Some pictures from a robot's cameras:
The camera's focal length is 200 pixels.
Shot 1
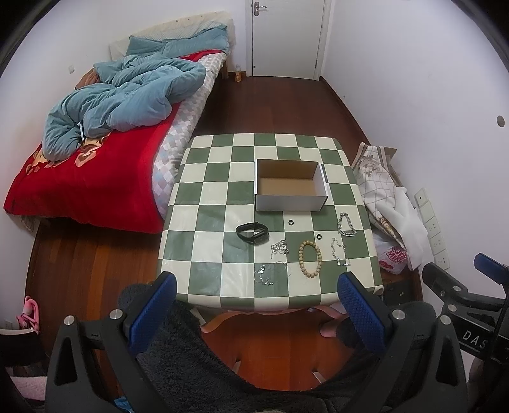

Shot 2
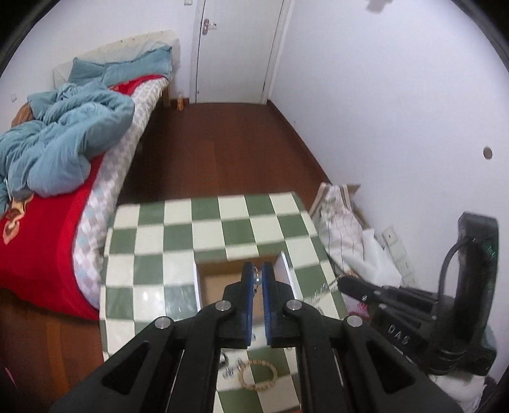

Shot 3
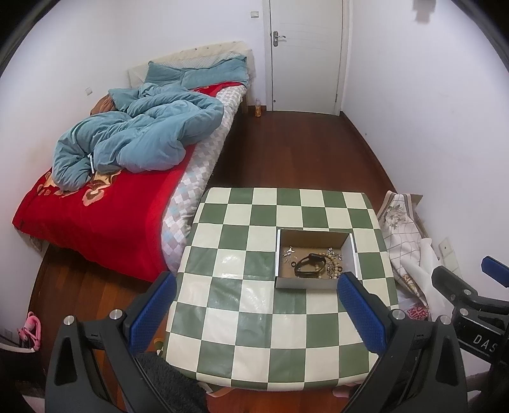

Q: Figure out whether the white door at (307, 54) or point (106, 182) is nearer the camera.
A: That would be point (106, 182).
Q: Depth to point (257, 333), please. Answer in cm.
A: Maybe 36.9 centimeters.
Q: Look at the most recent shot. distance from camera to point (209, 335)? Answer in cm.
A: Approximately 36.5 centimeters.
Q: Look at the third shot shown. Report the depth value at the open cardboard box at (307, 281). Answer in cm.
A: Close to 38.5 centimeters.
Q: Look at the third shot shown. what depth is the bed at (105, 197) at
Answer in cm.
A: It's about 59.6 centimeters away.
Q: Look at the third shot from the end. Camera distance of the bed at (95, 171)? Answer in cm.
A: 54.5 centimeters.
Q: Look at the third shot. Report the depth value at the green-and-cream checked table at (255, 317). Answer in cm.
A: Its depth is about 39.2 centimeters.
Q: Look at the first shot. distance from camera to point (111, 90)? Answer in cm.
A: Roughly 65.6 centimeters from the viewpoint.
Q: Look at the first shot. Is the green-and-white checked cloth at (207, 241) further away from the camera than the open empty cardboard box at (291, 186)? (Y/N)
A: N
